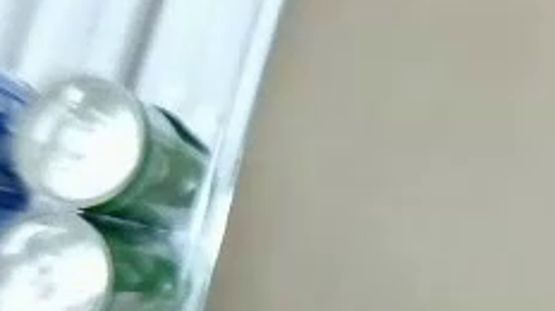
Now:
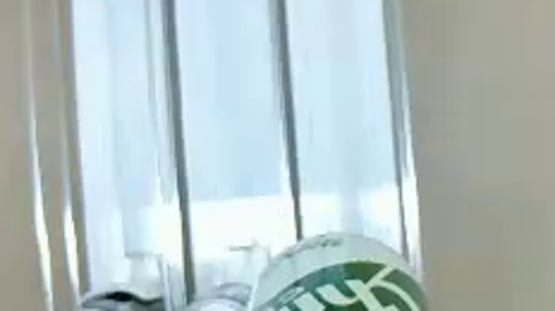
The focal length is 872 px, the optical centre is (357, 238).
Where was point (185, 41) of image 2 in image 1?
out of view
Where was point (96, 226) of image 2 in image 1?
out of view
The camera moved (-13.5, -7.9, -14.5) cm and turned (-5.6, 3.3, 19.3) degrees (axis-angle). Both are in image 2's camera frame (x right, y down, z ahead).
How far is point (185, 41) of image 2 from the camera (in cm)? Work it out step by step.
Same point in image 1: out of view, so can't triangulate
Depth by eye ≈ 57.2 cm
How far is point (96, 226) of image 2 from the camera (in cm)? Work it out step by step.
Same point in image 1: out of view, so can't triangulate
Depth by eye ≈ 57.7 cm
